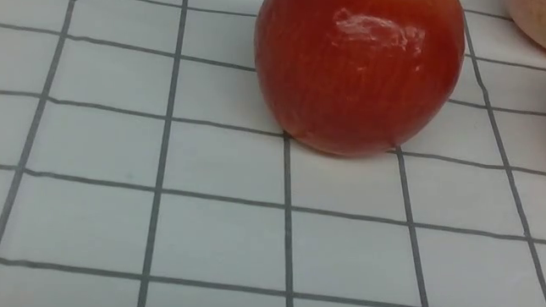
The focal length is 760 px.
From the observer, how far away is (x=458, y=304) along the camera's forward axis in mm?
268

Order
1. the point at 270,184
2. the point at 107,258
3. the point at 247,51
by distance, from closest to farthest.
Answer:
the point at 107,258 < the point at 270,184 < the point at 247,51

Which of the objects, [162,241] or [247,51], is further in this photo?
[247,51]

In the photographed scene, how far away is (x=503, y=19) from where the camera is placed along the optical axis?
1.357 ft

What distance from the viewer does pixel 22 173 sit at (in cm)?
26.5

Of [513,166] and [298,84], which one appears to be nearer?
[298,84]

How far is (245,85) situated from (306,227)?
81 millimetres

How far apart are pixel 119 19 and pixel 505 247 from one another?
0.19 meters

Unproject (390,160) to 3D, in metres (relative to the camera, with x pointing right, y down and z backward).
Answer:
(0.048, 0.003, -0.314)

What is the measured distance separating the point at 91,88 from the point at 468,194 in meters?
0.16

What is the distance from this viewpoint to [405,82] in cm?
26.6

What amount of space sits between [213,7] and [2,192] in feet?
0.51

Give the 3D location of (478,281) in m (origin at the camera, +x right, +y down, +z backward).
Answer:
(0.075, 0.047, -0.279)

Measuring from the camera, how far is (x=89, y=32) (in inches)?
13.15

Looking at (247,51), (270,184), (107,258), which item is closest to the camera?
(107,258)

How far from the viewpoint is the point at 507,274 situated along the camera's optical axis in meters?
0.28

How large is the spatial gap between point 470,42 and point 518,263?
13.9 centimetres

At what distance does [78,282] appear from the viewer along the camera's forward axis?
236 mm

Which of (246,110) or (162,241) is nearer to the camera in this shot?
(162,241)

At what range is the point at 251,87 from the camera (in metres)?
0.33

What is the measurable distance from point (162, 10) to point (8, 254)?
0.526ft

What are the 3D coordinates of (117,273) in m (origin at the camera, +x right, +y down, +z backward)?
(-0.050, 0.038, -0.242)

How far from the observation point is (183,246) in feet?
0.84
